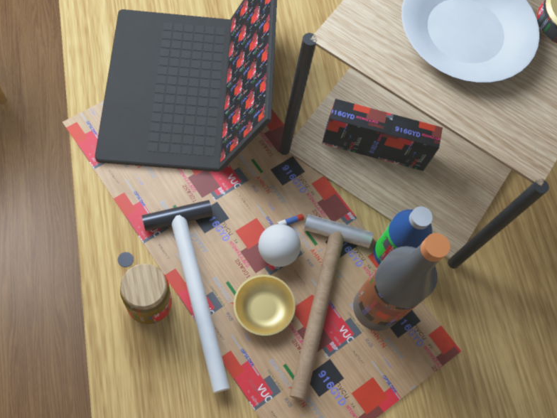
I'd like the distance from the camera to the bowl at x=264, y=305. I need it in cm. Just the number.
Answer: 101.8
In the actual world, the point at x=165, y=394 is how far from the bowl at x=264, y=305? I need it in cm. Just the number.
Answer: 19.8
Calculate the distance from the hammer at x=194, y=281 to the point at x=337, y=161. I need it in cm. Just the number.
Answer: 32.6
Tell me how far into the scene the hammer at x=194, y=281 sits, measured from the camera. I need it in cm. Just the number.
Answer: 99.9
From the camera, how far is the bottle at x=400, y=283? I need it in cm. Just the number.
Answer: 83.8
What is the depth value of the point at x=332, y=255? I need it in cm. Just the number.
Answer: 103.7
